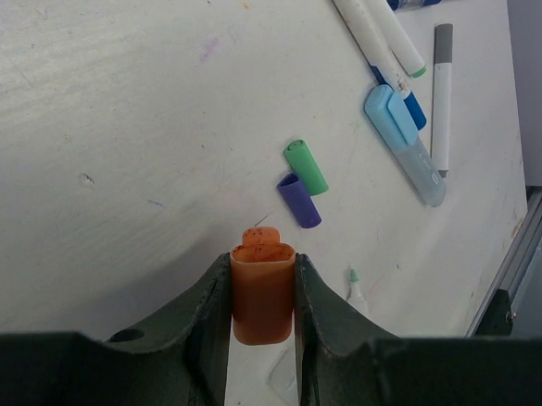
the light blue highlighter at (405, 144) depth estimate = 9.4 in
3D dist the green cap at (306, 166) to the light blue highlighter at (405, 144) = 3.6 in
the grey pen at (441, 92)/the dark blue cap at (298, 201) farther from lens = The grey pen
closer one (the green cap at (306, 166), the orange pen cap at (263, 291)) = The orange pen cap
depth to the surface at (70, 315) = 5.2 in
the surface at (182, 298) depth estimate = 3.8 in
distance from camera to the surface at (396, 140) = 9.3 in
